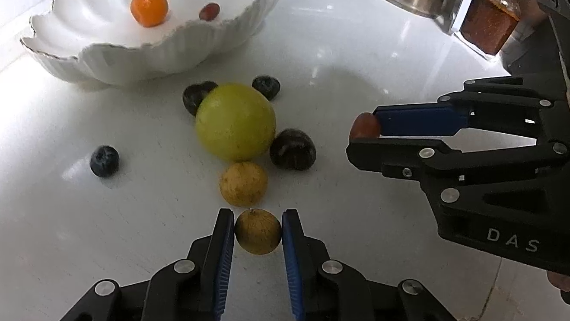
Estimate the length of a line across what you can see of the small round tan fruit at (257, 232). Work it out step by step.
True span ≈ 2.2 cm
Endpoints: (256, 255), (260, 209)
Span in pixels = √((260 − 256)² + (255 − 209)²) = 46 px
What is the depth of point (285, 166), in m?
0.162
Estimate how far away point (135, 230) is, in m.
0.144
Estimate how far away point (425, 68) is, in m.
0.264
